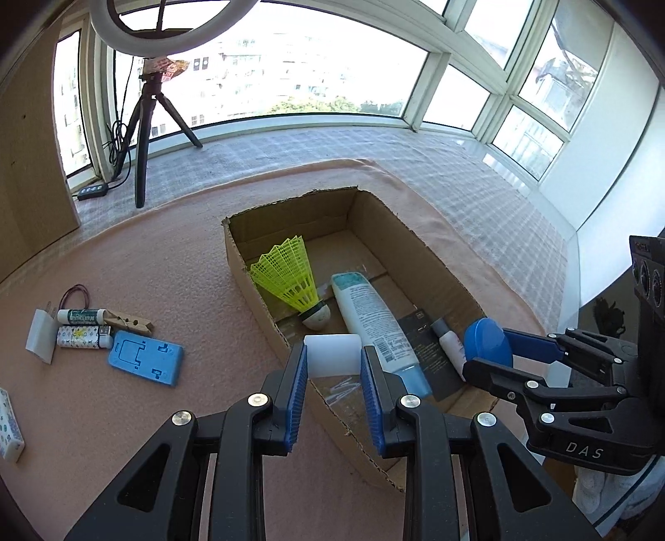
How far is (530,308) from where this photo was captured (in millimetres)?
357

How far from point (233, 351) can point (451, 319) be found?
0.715 feet

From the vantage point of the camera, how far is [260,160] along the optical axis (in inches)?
15.94

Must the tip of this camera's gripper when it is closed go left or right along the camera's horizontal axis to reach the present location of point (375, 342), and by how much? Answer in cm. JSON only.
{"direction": "right", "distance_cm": 3.4}

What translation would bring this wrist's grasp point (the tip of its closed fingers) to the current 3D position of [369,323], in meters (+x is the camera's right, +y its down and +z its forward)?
(0.031, 0.000, 0.087)

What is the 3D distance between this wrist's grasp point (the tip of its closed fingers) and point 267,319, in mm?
66

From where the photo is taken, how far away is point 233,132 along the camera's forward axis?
0.436 metres

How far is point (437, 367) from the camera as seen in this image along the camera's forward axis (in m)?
0.236

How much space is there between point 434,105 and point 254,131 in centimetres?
78.0

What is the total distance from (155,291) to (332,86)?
24.81 inches

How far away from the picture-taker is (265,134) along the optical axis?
1.558 ft

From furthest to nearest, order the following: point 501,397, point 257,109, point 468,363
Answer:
point 257,109 > point 468,363 > point 501,397

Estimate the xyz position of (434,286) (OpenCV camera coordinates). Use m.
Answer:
(0.106, 0.003, 0.256)

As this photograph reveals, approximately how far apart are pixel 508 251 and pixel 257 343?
19.55 inches

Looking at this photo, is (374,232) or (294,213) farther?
(374,232)

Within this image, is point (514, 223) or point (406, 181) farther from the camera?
point (514, 223)

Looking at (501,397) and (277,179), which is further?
(277,179)

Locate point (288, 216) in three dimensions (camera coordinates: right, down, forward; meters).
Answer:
(-0.048, -0.070, 0.256)

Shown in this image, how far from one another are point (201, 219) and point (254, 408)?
11.25 inches

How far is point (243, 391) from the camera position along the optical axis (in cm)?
19.0

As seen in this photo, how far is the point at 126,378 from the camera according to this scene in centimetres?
16.1

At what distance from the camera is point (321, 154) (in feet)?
1.525

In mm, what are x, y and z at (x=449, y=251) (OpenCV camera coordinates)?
(179, -49, 366)

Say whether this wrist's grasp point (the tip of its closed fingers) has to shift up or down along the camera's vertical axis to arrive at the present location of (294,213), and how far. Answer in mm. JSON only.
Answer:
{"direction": "up", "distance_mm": 109}

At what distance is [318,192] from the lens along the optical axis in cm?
25.9

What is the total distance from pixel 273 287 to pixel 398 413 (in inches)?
6.32

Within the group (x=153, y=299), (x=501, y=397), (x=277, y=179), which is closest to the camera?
(x=501, y=397)
